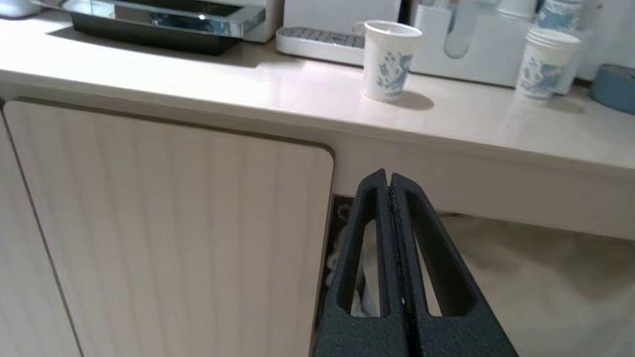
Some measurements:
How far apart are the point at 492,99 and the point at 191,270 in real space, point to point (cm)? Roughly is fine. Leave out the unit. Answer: 52
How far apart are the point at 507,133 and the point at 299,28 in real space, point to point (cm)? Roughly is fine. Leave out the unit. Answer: 40
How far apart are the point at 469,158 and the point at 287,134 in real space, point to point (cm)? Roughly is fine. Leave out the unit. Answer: 22
